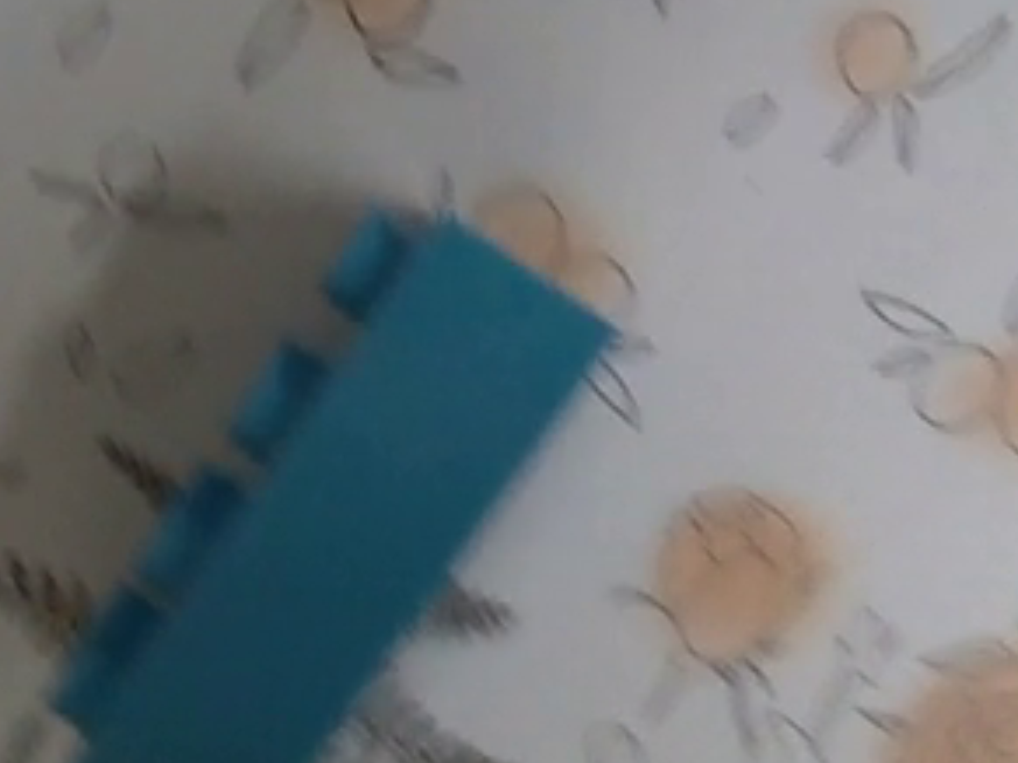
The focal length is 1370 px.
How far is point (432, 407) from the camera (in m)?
0.119
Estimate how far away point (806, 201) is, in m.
0.146
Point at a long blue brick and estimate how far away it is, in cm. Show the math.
Location: (435, 407)
Opposite edges: (252, 497), (418, 614)
Span in the image = √((418 − 252)² + (614 − 497)²) = 203 px
Actual span ≈ 1.8 cm
Distance = focal length × actual span / span in the image = 1370 × 1.8 / 203 = 12.1 cm
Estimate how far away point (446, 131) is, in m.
0.146
